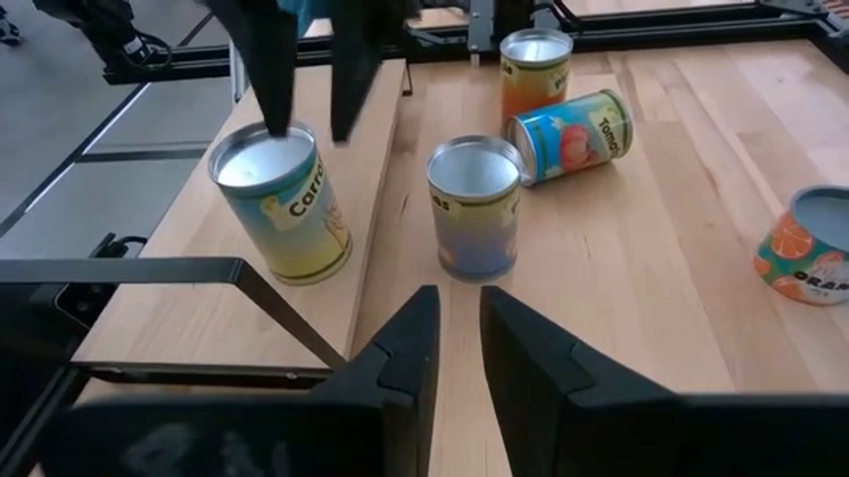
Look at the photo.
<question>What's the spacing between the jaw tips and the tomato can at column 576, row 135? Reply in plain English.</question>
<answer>From the end effector fingertips to the tomato can at column 576, row 135 it is 318 mm.</answer>
